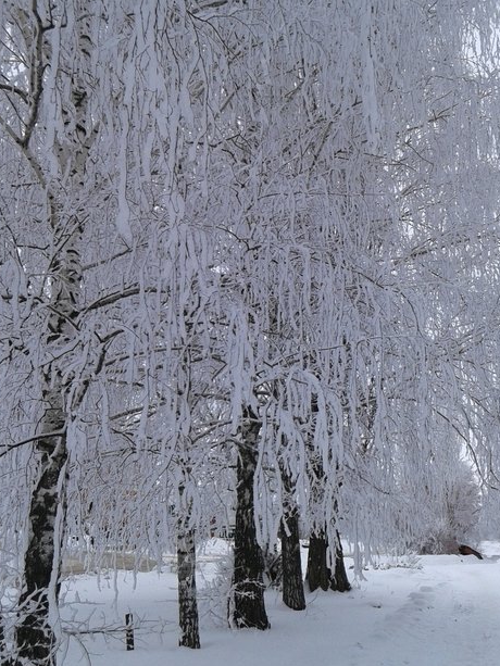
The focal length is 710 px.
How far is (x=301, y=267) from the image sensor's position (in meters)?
5.28

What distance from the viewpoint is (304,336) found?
5830 millimetres

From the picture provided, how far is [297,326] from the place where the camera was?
591cm

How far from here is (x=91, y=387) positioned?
18.0ft

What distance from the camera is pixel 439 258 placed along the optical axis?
762 centimetres

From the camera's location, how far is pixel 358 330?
4.91 meters

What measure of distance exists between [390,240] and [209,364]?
2.22m

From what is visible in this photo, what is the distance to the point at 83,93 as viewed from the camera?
19.4ft

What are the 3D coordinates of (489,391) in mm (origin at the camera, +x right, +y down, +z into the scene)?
(2446, 599, 7251)

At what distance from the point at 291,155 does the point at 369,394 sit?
2165 millimetres

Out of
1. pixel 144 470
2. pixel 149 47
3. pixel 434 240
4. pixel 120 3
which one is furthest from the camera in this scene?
pixel 434 240

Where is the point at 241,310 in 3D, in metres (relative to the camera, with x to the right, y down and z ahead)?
(-0.05, -0.14, 4.25)

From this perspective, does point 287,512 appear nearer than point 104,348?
No

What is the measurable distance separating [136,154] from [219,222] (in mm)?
1490

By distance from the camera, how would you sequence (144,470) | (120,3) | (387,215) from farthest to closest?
(387,215), (144,470), (120,3)

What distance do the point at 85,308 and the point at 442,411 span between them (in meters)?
4.80

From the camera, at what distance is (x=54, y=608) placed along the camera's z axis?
3.95 m

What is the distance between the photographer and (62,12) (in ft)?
10.3

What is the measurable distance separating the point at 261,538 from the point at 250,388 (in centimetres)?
99

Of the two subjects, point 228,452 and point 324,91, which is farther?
point 228,452

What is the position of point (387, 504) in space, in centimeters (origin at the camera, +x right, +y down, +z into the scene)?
(141, 176, 738)

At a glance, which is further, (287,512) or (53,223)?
(287,512)

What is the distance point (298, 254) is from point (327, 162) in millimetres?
1334
